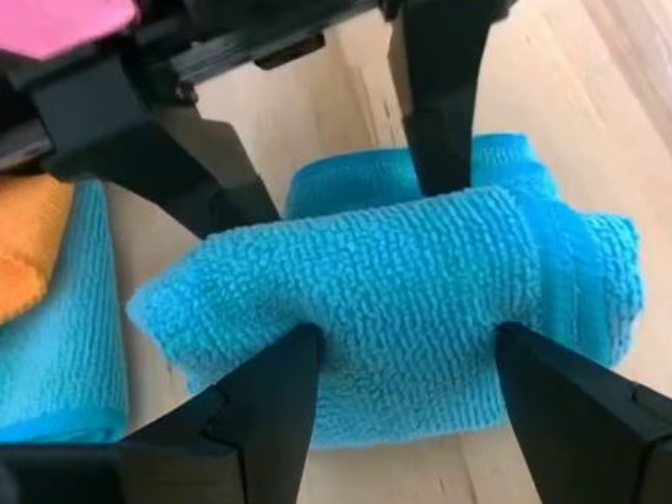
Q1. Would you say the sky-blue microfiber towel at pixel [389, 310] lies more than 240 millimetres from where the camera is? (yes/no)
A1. no

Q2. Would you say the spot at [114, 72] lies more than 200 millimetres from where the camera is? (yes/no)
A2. no

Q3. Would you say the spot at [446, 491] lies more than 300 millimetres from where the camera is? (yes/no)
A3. no

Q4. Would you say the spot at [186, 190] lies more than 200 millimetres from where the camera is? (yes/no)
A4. no

